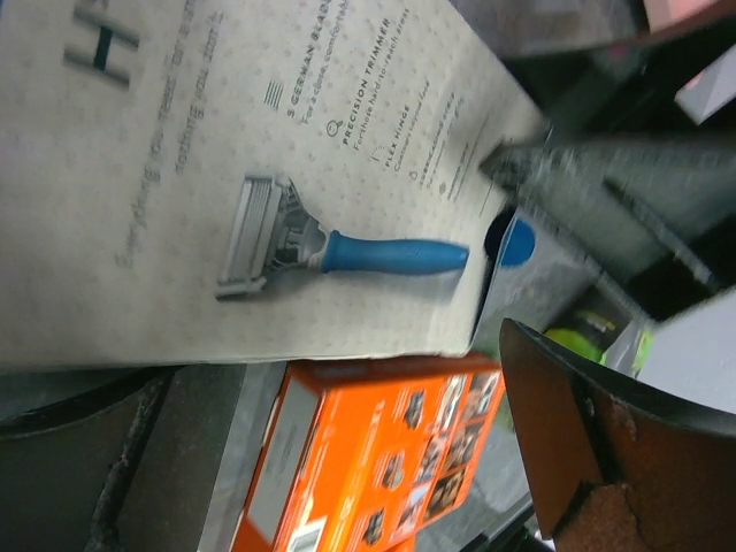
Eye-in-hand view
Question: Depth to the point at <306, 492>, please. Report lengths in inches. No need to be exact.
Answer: 7 in, roughly.

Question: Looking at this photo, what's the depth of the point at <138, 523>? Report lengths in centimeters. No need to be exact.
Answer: 9 cm from the camera.

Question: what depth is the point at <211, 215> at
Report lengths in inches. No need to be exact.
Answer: I'd say 4 in.

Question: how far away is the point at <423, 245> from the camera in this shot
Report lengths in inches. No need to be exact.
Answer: Around 6 in.

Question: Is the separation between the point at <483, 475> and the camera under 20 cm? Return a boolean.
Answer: False

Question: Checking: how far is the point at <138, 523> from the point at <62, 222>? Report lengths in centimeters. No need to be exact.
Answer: Approximately 6 cm.

